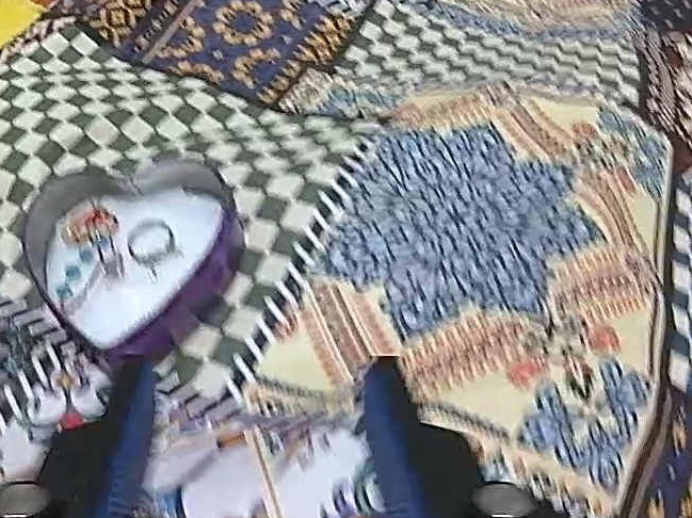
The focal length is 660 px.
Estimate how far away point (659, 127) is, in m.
0.343
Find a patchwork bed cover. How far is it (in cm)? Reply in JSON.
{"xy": [547, 132], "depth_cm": 34.0}
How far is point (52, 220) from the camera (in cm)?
31.4
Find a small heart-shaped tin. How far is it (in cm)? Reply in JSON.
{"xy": [126, 257], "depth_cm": 29.8}
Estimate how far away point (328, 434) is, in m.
0.227
